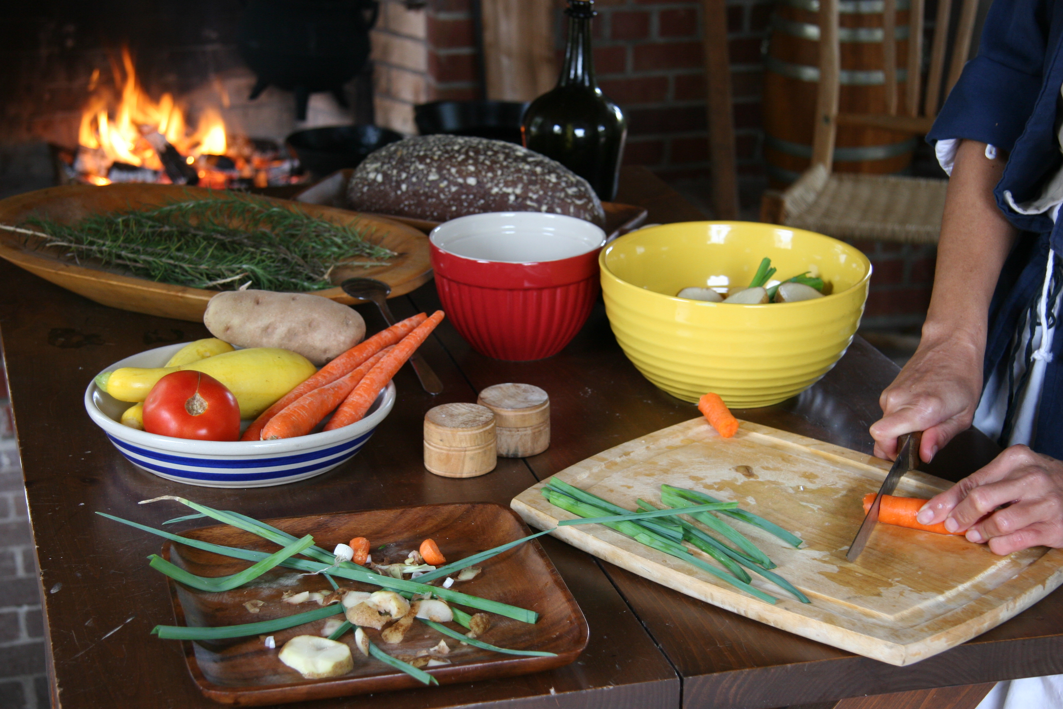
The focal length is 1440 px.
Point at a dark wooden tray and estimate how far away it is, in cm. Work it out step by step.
Position in the image: (339, 181)
Edges: (298, 194), (642, 222)
Apparent size = sqrt((642 - 298)^2 + (222 - 194)^2) = 345 px
True size: about 37.7 cm
Depth = focal length * true size / apparent size = 1440 * 37.7 / 345 = 157.4 cm
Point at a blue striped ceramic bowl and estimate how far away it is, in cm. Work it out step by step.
Position in the image: (227, 454)
Edges: (89, 416), (353, 454)
Apparent size = sqrt((353 - 89)^2 + (454 - 416)^2) = 267 px
True size: about 19.4 cm
Depth = focal length * true size / apparent size = 1440 * 19.4 / 267 = 104.6 cm
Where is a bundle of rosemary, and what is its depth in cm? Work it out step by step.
Position in the image: (214, 242)
Edges: (0, 226), (392, 252)
Apparent size = sqrt((392 - 0)^2 + (252 - 226)^2) = 393 px
True size: about 37.7 cm
Depth = focal length * true size / apparent size = 1440 * 37.7 / 393 = 138.1 cm
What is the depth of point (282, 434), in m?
1.052
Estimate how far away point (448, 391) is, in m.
1.234
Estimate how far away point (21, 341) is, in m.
1.300
